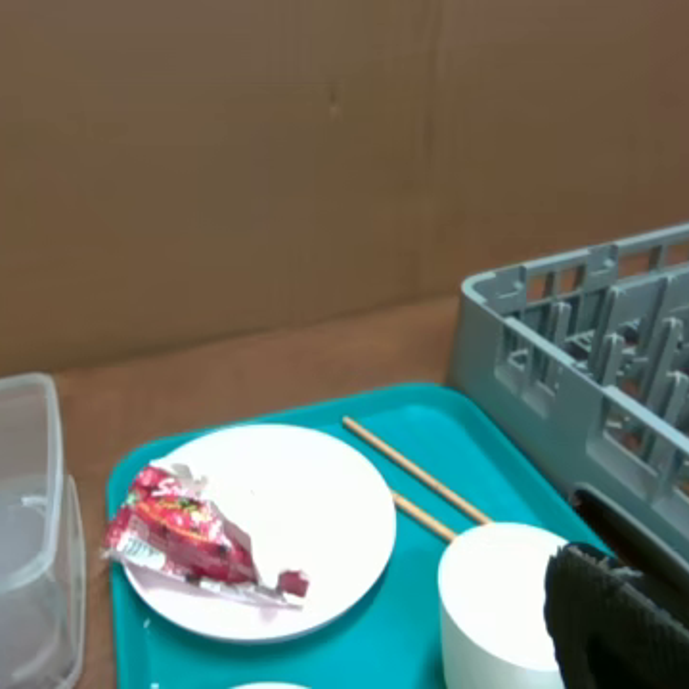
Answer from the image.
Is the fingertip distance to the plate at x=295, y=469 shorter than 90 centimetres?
yes

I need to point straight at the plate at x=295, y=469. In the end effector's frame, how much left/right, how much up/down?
3.2 centimetres right and 22.1 centimetres down

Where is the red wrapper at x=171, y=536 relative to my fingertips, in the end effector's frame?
5.1 centimetres left, 20.6 centimetres down and 22.6 centimetres forward

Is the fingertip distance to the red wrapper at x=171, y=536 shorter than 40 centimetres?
yes

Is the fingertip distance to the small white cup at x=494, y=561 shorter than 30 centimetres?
yes

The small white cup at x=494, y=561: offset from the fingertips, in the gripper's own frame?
11.7 centimetres right, 15.2 centimetres down and 15.2 centimetres forward

